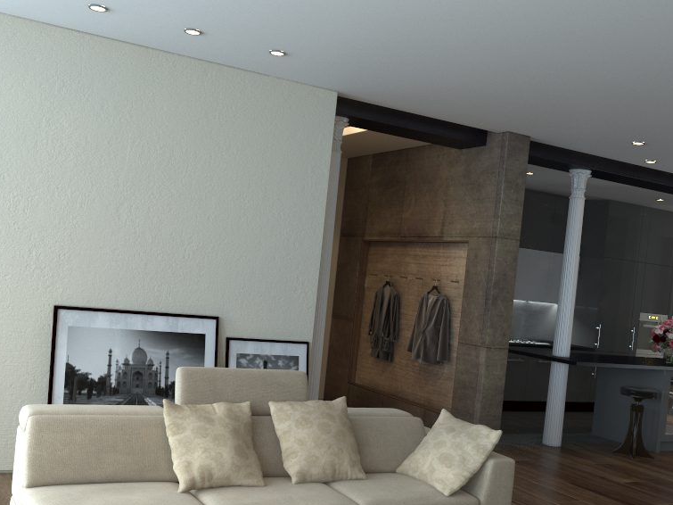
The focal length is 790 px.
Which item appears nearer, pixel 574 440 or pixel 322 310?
pixel 322 310

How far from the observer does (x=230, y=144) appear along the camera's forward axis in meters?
5.94

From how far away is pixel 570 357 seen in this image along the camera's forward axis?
27.1 ft

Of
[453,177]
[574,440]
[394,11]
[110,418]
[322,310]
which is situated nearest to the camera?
[110,418]

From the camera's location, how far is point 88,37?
5.43 m

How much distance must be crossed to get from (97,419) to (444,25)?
2859mm

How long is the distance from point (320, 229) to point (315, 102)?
1002 mm

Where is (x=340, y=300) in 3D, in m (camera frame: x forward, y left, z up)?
(9.57, -0.05, -0.58)

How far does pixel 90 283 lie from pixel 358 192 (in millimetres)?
4562

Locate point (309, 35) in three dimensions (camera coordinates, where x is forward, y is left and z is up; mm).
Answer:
(4974, 166, 1347)

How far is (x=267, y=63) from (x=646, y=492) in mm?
4608

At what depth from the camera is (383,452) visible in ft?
15.3

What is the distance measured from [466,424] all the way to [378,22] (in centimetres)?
241

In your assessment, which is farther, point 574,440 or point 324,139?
point 574,440

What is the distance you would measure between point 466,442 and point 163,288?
8.16ft

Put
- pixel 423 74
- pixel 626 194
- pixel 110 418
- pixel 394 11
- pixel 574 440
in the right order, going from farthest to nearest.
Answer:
pixel 626 194 > pixel 574 440 > pixel 423 74 > pixel 394 11 > pixel 110 418

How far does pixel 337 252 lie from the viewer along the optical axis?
974cm

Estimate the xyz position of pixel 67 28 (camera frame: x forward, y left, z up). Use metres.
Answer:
(5.36, 1.81, 1.50)

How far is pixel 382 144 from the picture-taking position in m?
8.61

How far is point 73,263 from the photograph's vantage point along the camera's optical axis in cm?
540

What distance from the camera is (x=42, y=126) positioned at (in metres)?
5.29

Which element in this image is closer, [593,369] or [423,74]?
[423,74]

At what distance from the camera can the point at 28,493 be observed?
3.63 metres
